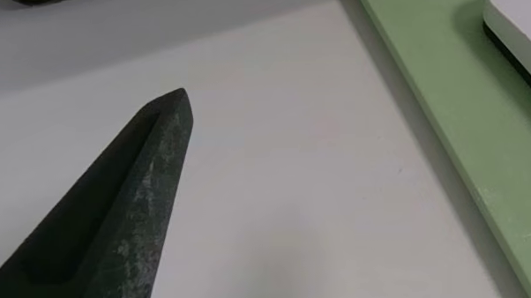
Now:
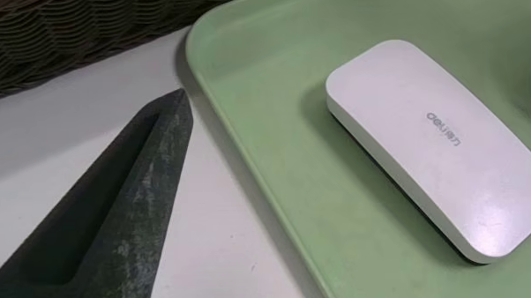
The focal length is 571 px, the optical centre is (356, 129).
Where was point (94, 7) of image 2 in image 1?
out of view
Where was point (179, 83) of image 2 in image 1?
out of view
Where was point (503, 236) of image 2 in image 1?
out of view
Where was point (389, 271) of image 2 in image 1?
out of view
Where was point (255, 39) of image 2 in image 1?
out of view
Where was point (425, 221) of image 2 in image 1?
out of view
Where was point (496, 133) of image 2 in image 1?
out of view
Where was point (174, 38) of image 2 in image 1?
out of view
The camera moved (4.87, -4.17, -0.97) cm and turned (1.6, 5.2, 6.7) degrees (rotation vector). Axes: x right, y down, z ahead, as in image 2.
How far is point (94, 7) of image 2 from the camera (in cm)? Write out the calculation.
In image 1: out of view, so can't triangulate
Depth by eye ~ 27.8 cm
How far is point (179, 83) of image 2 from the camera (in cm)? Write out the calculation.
In image 1: out of view, so can't triangulate
Depth by eye ~ 32.6 cm
